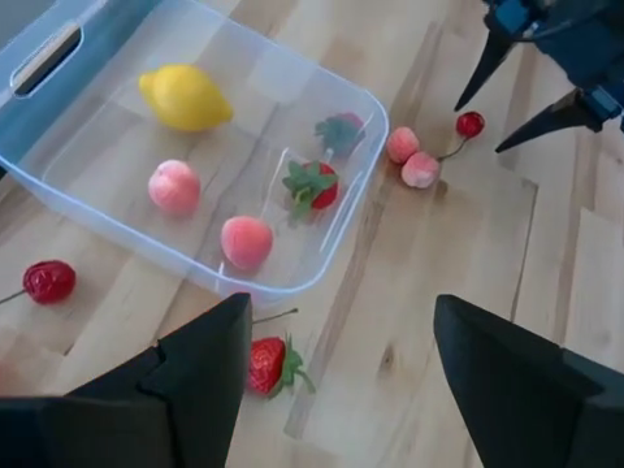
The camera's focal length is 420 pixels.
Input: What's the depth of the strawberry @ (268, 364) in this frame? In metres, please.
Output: The depth of the strawberry @ (268, 364) is 0.230 m.
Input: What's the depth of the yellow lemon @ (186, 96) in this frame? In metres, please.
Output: The depth of the yellow lemon @ (186, 96) is 0.273 m.
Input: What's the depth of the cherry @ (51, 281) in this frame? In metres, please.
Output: The depth of the cherry @ (51, 281) is 0.228 m.
